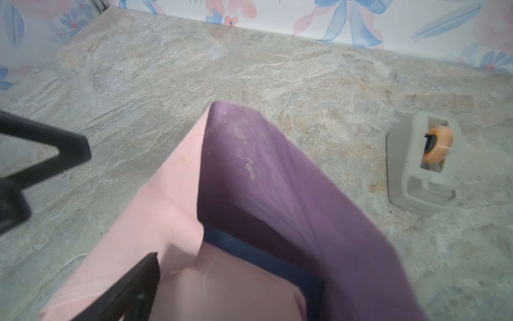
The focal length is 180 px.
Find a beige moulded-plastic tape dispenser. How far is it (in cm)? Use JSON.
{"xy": [424, 139], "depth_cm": 22.3}
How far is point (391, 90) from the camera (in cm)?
32.3
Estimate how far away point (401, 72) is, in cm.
34.1
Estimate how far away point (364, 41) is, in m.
0.39
